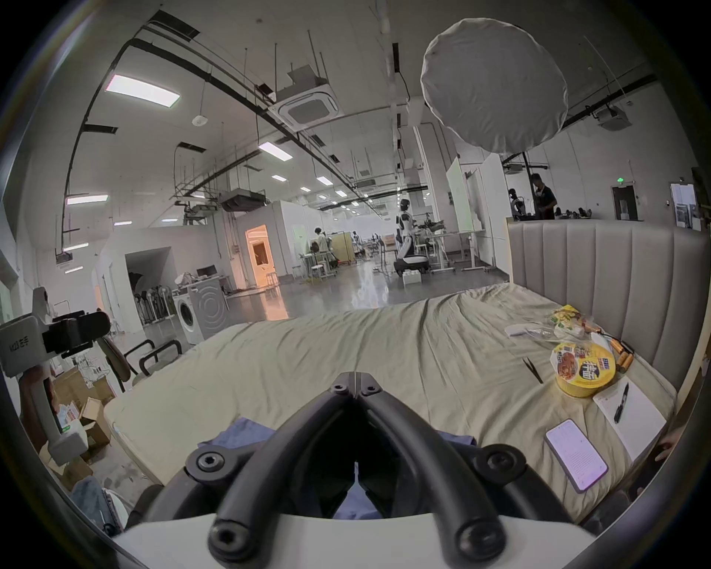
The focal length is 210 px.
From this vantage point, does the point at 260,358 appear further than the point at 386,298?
No

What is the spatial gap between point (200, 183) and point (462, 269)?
23.840ft

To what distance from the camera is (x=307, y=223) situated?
7880 millimetres

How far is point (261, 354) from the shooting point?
32.93 inches

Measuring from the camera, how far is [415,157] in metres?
6.35

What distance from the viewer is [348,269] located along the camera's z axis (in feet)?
22.26

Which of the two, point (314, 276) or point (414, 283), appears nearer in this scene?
point (414, 283)

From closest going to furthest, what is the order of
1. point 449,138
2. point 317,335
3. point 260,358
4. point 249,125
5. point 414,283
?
point 260,358
point 317,335
point 414,283
point 249,125
point 449,138

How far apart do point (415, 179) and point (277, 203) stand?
5.05m

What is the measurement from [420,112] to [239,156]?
601.1cm

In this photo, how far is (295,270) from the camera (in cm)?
728.4

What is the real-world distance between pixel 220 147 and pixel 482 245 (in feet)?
26.17

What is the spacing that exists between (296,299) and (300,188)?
212.52 inches

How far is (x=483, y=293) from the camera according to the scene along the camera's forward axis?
98.9 centimetres

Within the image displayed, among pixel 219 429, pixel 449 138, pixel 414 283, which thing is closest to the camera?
pixel 219 429

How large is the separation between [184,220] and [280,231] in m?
3.80

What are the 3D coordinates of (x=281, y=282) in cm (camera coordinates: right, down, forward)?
(-265.3, -8.8, 722.4)

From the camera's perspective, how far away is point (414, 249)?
4.22 m

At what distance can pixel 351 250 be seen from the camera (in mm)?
7395

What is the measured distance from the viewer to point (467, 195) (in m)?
3.29

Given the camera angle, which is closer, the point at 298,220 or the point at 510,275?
the point at 510,275

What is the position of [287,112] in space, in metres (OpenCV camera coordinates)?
(-1.099, -2.785, 2.540)

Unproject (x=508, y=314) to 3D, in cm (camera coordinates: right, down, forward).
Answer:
(61.1, 11.9, 69.1)
